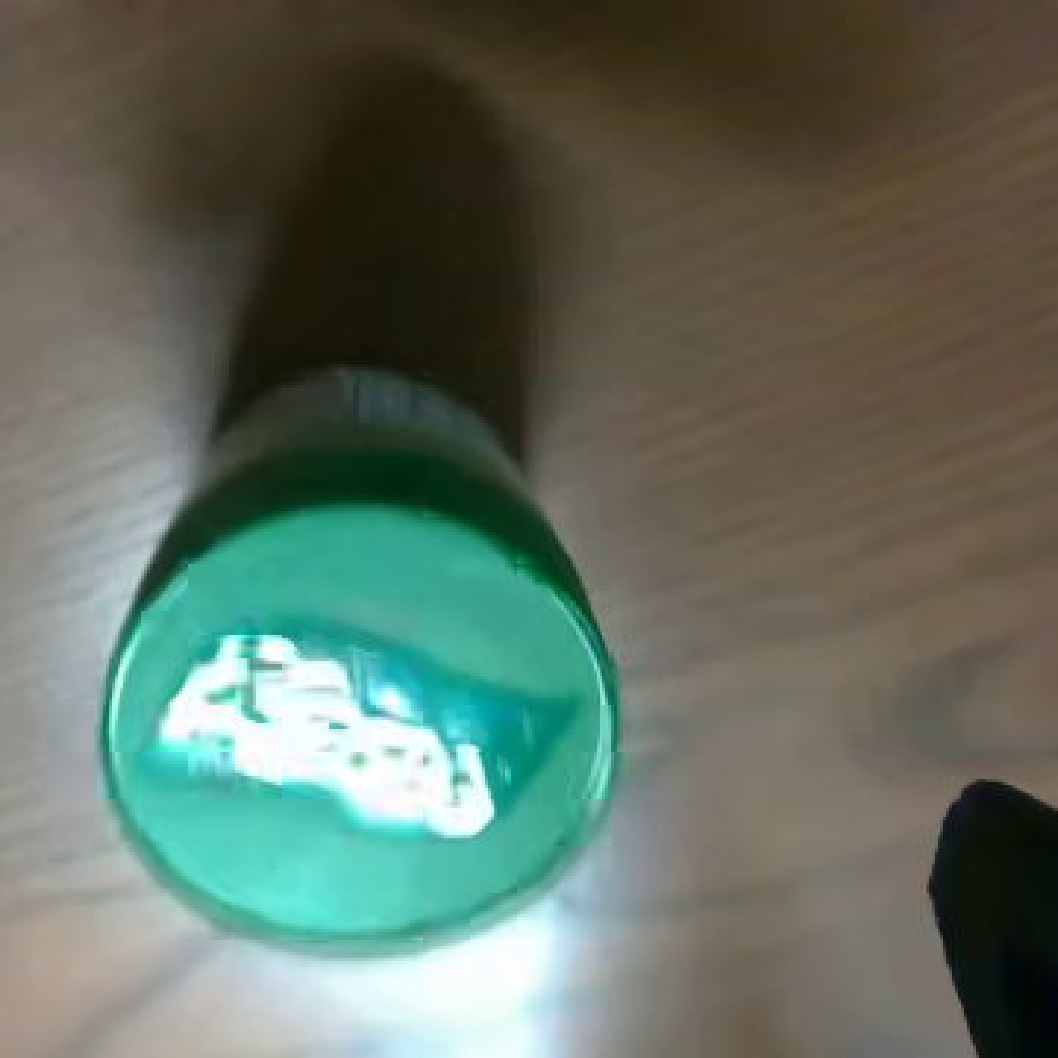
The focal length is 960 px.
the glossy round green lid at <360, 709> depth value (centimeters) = 11.8
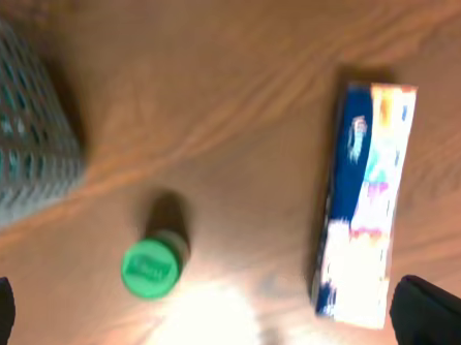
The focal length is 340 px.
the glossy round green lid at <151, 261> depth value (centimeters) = 36.8
